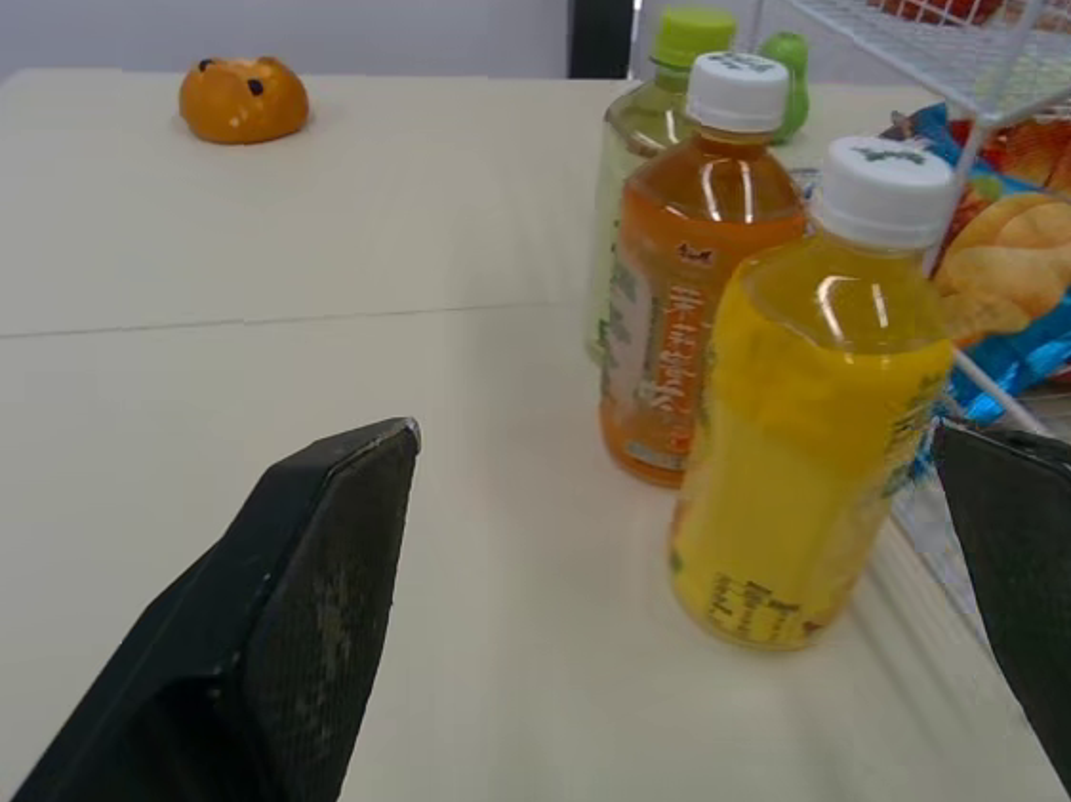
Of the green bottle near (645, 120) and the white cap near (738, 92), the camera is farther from the green bottle.
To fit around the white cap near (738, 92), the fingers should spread 1.1 inches.
